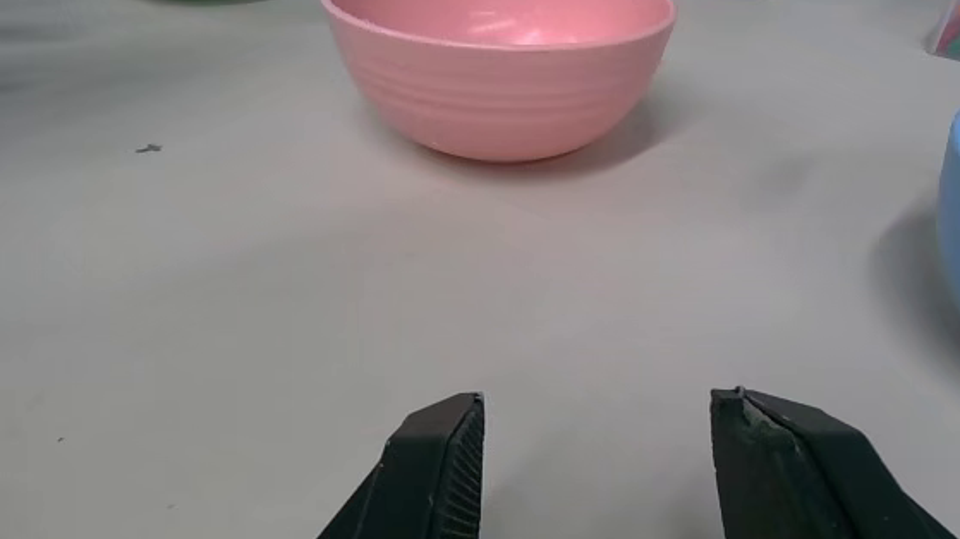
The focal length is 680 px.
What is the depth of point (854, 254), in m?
0.231
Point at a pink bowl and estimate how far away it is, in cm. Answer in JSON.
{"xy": [509, 72], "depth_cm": 20.8}
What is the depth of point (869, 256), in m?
0.231
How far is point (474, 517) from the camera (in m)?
0.084
